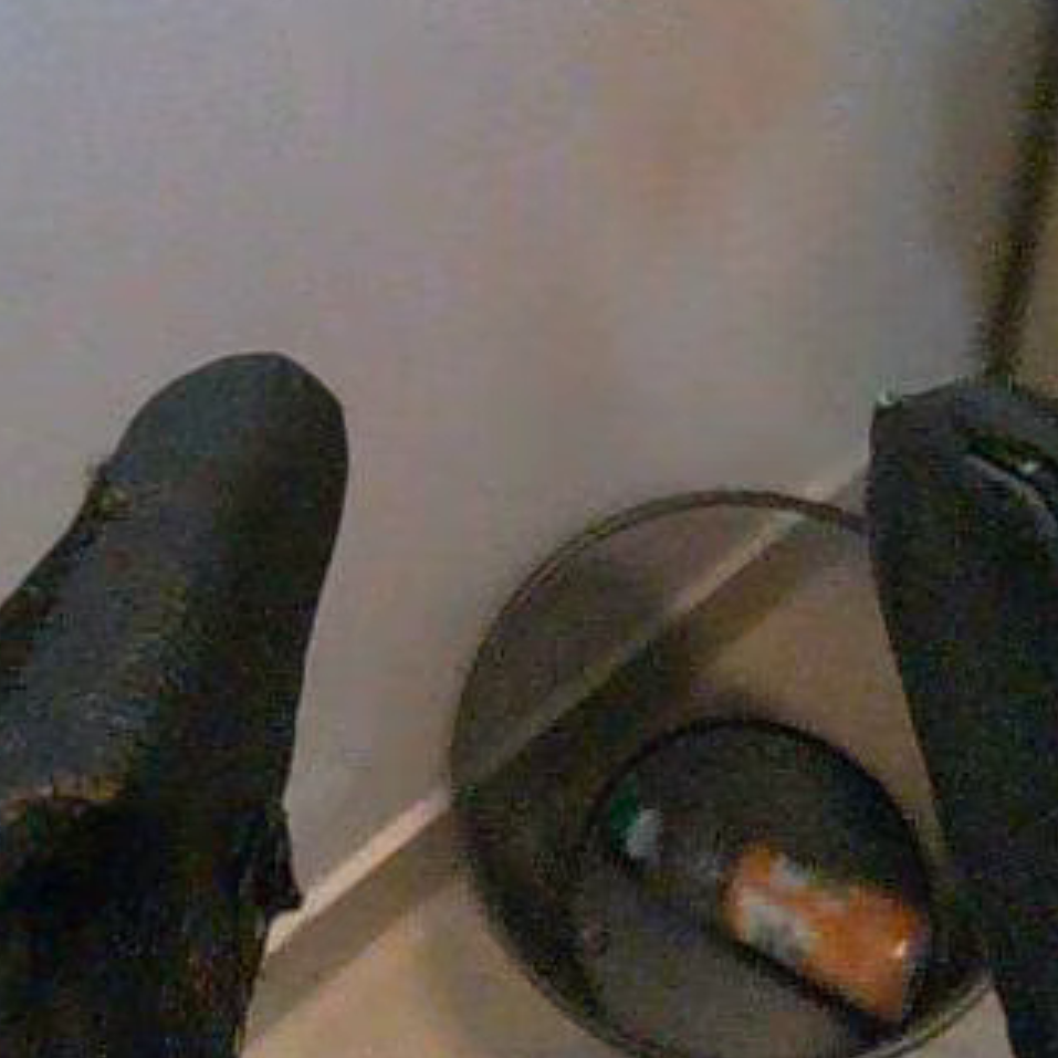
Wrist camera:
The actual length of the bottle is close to 6.7 inches.
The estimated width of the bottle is 1.9 inches.
